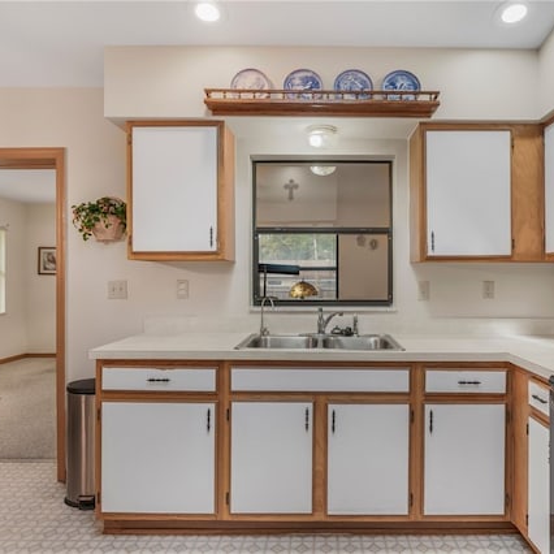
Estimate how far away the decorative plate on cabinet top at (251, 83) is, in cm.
230.9
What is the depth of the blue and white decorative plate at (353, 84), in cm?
232.0
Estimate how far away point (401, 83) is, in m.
2.318
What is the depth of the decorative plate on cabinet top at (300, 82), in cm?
231.8
